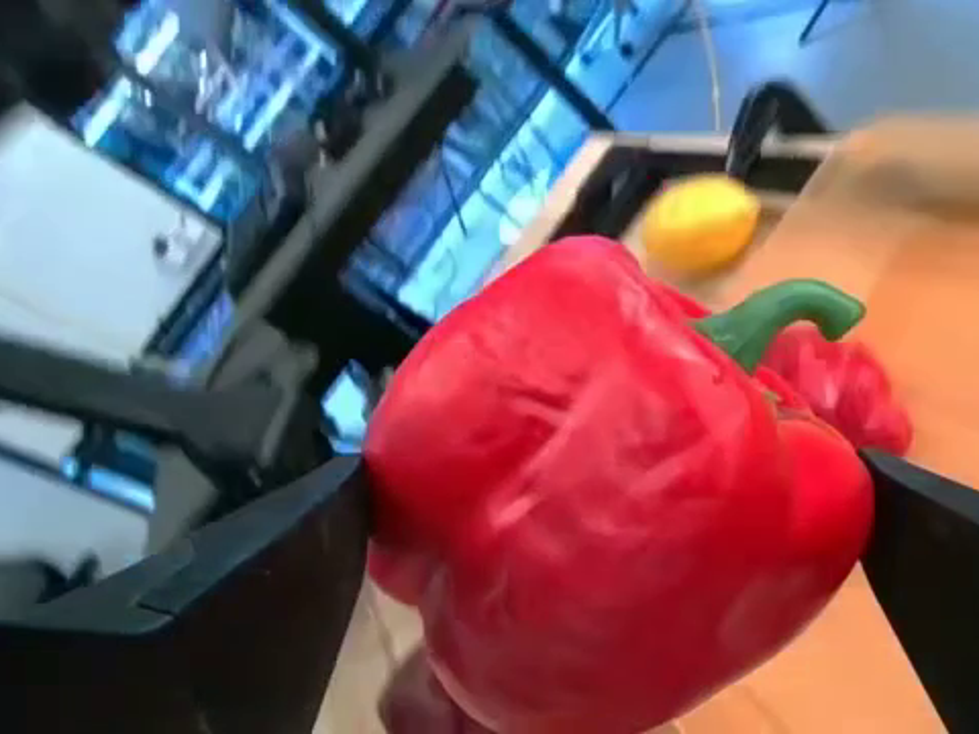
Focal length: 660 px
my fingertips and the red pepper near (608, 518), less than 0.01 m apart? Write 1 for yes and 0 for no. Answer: 0
